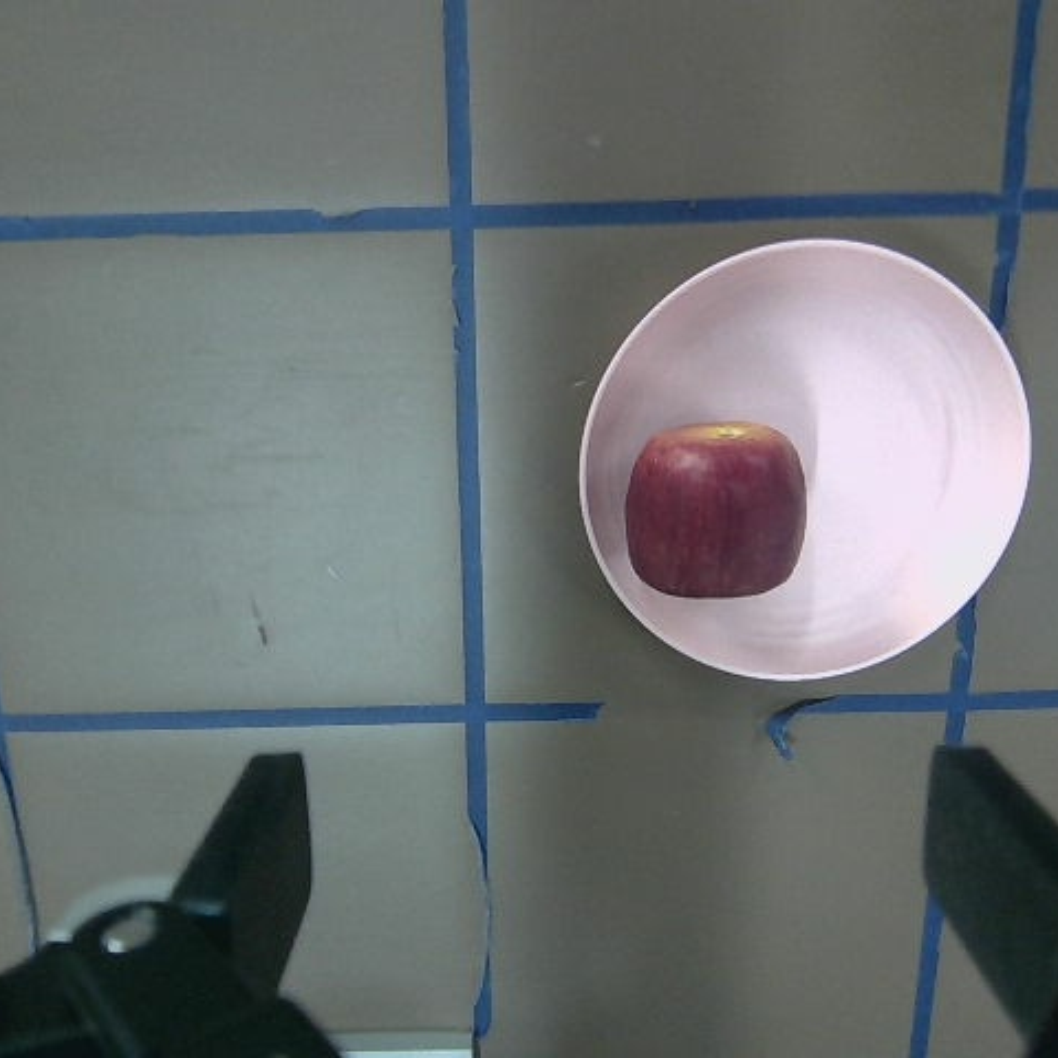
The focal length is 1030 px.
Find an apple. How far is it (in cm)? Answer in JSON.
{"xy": [715, 497], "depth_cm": 40.5}
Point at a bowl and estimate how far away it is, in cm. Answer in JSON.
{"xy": [838, 342], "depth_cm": 45.6}
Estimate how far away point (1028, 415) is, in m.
0.472
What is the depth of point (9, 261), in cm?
45.0
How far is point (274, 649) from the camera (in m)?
0.501
